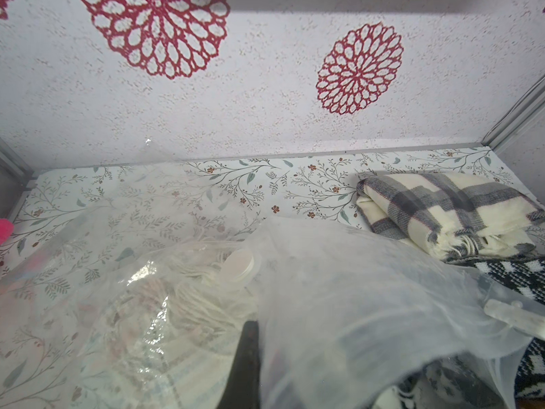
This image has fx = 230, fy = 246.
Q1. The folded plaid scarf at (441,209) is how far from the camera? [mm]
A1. 389

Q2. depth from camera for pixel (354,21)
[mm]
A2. 392

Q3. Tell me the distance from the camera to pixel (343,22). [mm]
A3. 390

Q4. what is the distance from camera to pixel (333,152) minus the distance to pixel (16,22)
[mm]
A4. 264

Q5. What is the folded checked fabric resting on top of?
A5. It is resting on a surface covered in a leafy floral pattern, partly over a black and white patterned fabric.

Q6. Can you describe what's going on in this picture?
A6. Crumpled clear plastic fills the front of a floral-patterned surface, with a folded cream and grey checked cloth at the right and red lacy circle designs on the pale wall behind.

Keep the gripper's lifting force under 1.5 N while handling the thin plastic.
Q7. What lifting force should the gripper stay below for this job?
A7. The gripper should stay below 1.5 N.

